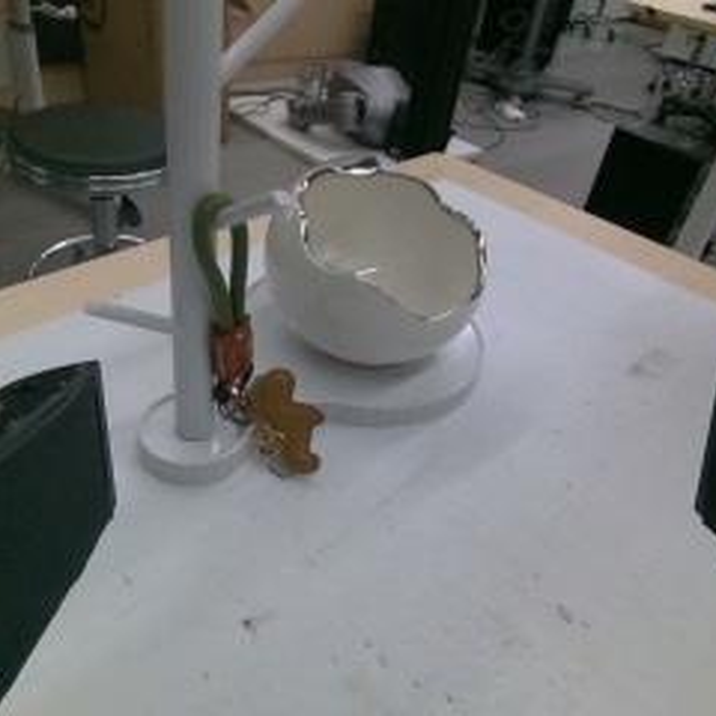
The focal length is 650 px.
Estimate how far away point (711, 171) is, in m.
1.907
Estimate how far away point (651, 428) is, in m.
0.420
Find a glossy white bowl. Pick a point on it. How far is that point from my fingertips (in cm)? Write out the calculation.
Where the fingertips would meet: at (395, 401), depth ≈ 11.4 cm
Glossy white bowl: at (374, 249), depth ≈ 43.3 cm
Ahead = object depth - fingertip depth = 43.3 - 11.4 = 31.9 cm
Right of the fingertips ≈ 1.3 cm
Down from the fingertips ≈ -8.0 cm
Distance = sqrt(ahead^2 + right^2 + down^2) = sqrt(31.9^2 + 1.3^2 + (-8.0)^2) = 32.9 cm
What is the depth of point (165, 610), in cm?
27.8
